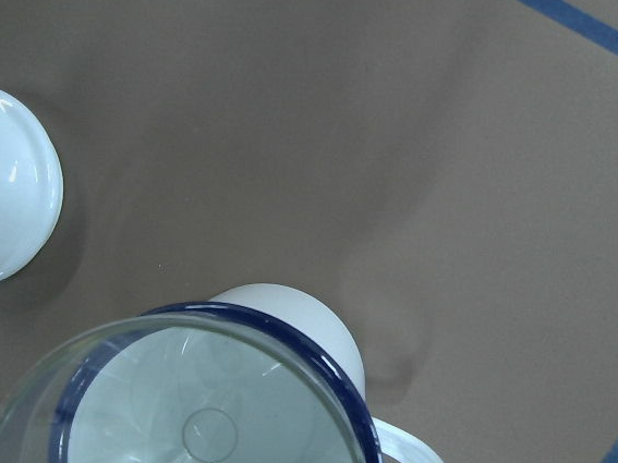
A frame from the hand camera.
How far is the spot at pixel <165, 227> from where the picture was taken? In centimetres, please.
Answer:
The camera is 26.1 centimetres from the spot at pixel <165, 227>.
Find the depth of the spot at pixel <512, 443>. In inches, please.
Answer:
Roughly 9.5 inches from the viewpoint.
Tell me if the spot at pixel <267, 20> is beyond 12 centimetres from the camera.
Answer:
yep
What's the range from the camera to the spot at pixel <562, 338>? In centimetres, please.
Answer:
23.8 centimetres.
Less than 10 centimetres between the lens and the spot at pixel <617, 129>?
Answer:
nope
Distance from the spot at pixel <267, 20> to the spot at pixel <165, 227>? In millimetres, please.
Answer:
116 millimetres or so.
